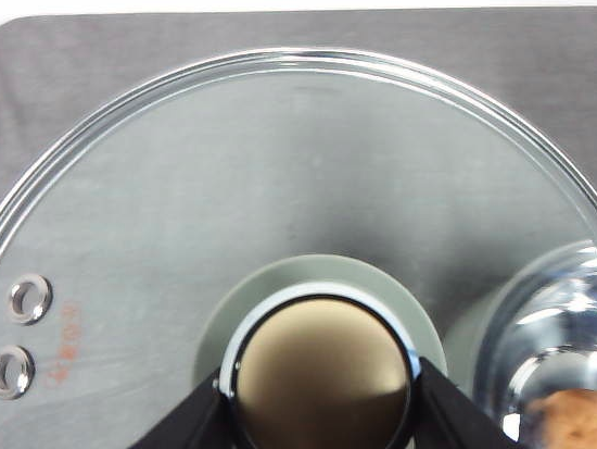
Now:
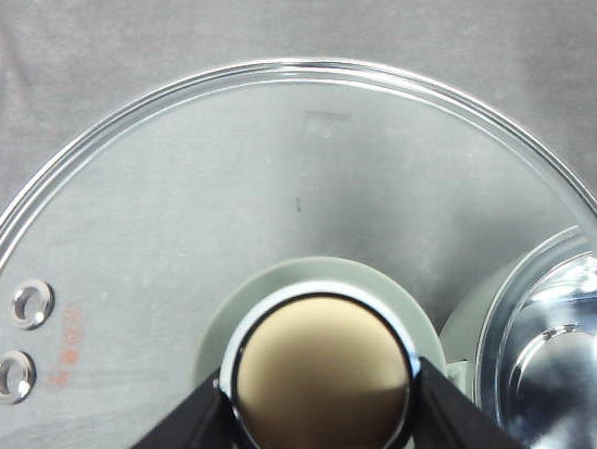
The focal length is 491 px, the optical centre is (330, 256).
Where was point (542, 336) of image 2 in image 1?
[534, 359]
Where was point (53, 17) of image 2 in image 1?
[48, 57]
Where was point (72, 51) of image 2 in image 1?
[66, 90]
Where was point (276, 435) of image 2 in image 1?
moved
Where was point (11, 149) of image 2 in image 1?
[7, 186]
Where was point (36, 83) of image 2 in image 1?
[31, 121]
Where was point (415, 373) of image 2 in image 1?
on the gripper
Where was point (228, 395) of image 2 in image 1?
on the gripper
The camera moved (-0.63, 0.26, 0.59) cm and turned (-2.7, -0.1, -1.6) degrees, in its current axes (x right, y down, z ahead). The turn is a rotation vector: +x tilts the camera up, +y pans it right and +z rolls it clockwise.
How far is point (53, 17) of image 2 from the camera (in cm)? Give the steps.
Same point in image 1: (48, 57)
Lens distortion: small
Corrected for the turn = (48, 57) rotated by (2.7, 0.1, 1.6) degrees = (49, 22)
Shift in y = 22 - 17 = 5 px, too small to triangulate
Estimated depth ≈ 55.3 cm
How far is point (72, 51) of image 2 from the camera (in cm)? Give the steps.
Same point in image 1: (66, 90)
Lens distortion: small
Corrected for the turn = (66, 90) rotated by (2.7, 0.1, 1.6) degrees = (68, 56)
Shift in y = 56 - 51 = 5 px, too small to triangulate
Estimated depth ≈ 53.6 cm
